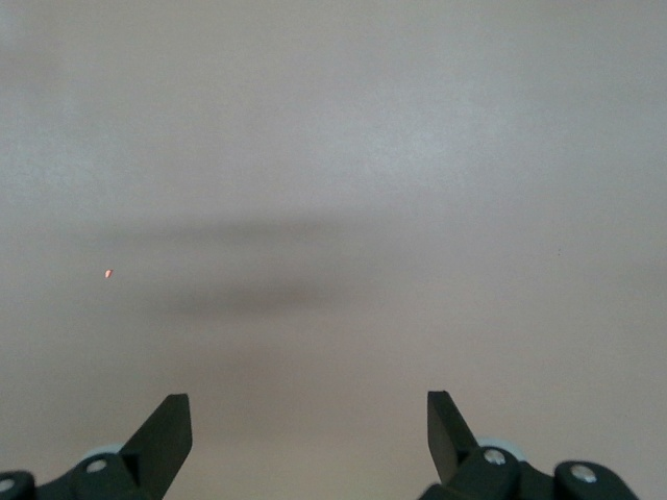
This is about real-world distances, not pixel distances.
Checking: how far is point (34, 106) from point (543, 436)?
35 inches
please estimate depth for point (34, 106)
22 inches
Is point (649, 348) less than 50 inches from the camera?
yes
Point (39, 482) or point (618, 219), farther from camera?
point (39, 482)
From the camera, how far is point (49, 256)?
23 inches
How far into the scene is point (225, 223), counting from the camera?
23 inches
